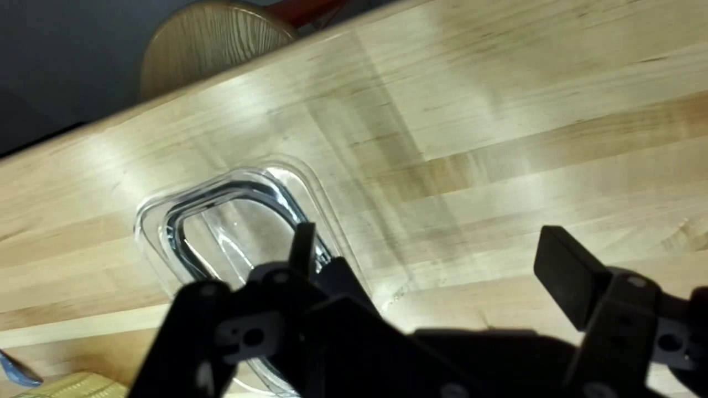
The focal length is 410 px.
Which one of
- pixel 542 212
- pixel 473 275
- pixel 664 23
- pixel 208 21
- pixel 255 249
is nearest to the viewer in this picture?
pixel 664 23

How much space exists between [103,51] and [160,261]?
4.360 ft

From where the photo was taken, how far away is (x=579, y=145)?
0.243 metres

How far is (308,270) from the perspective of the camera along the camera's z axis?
0.422ft

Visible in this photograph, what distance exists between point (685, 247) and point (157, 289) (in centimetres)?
42.1

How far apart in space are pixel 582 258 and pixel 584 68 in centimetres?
13.8

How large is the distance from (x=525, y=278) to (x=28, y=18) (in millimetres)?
1752

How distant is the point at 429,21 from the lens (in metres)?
0.227

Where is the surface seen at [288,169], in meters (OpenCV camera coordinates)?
(-0.048, -0.022, 0.293)

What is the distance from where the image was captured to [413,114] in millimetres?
255

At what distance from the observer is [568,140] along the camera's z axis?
0.243 metres

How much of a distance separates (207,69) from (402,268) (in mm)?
480

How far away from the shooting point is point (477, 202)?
0.275 m

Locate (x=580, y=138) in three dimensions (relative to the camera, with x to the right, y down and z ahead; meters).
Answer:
(0.134, -0.036, 0.241)

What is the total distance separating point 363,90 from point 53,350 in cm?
48.6

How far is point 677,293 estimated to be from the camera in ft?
0.907

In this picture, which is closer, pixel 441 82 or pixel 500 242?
pixel 441 82

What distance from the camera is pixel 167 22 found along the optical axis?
0.611m

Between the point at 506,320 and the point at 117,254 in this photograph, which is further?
the point at 117,254

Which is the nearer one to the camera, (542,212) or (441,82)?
(441,82)

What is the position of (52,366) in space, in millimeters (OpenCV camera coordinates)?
(-367, 203, 493)

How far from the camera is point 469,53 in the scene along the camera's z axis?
0.759ft

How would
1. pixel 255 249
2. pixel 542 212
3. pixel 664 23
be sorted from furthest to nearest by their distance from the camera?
pixel 255 249 → pixel 542 212 → pixel 664 23
